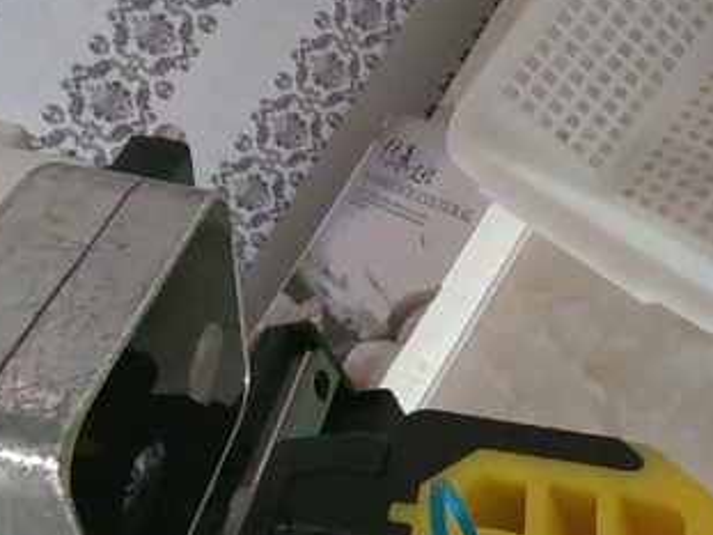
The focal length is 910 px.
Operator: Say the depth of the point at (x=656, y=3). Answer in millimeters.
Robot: Approximately 513 mm
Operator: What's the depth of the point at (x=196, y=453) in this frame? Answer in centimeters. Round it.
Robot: Approximately 14 cm
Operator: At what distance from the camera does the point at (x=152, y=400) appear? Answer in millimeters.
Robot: Approximately 111 mm
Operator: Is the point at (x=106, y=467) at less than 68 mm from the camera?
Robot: No
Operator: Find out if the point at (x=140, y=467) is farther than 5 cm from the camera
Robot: Yes
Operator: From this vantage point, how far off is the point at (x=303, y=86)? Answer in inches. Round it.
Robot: Approximately 29 in
